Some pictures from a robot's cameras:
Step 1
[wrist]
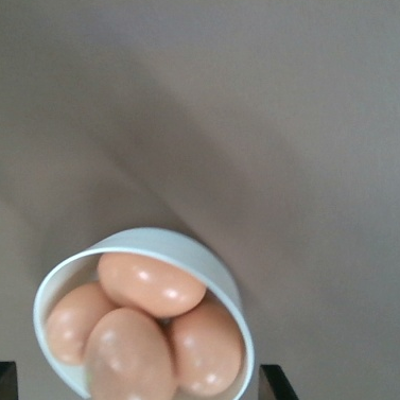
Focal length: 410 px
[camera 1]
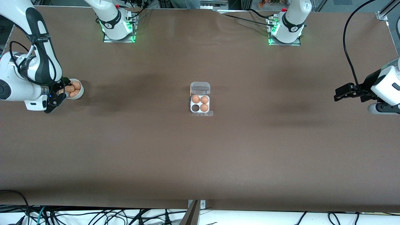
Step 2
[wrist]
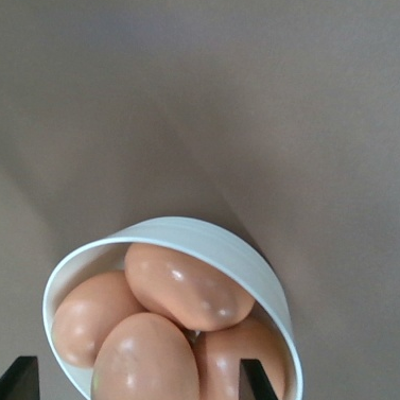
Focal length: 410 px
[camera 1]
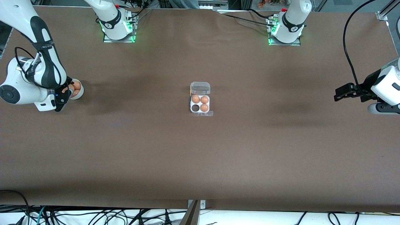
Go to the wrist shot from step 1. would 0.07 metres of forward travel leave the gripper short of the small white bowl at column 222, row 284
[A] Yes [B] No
B
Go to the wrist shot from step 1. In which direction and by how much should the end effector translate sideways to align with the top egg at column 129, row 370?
left by 0.007 metres
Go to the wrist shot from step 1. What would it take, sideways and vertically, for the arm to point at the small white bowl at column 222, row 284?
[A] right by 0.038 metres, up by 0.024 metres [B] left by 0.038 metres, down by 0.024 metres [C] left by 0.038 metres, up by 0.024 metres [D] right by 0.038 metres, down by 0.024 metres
A
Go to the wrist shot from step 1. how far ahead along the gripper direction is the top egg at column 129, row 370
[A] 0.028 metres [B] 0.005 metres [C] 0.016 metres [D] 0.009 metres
A
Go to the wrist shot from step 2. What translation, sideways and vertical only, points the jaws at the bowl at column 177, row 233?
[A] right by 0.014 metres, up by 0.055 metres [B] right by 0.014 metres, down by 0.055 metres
A
